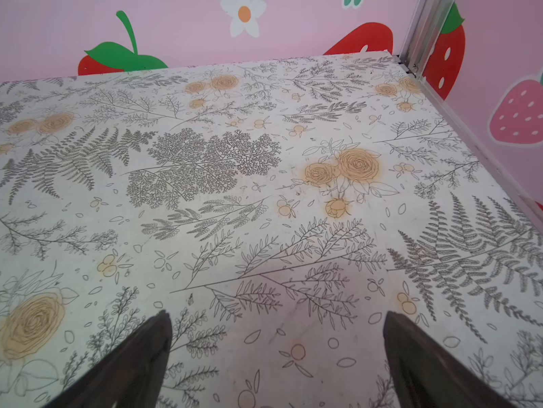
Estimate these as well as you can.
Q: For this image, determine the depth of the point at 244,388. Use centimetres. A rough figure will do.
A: The camera is 13 centimetres from the point at 244,388.
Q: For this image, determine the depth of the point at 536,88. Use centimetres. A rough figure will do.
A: The camera is 22 centimetres from the point at 536,88.
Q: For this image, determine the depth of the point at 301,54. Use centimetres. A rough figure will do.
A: The camera is 38 centimetres from the point at 301,54.
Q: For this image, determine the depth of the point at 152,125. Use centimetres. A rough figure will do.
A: The camera is 28 centimetres from the point at 152,125.
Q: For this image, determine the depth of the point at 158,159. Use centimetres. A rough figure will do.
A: The camera is 24 centimetres from the point at 158,159.
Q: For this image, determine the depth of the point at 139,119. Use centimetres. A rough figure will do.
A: The camera is 28 centimetres from the point at 139,119.
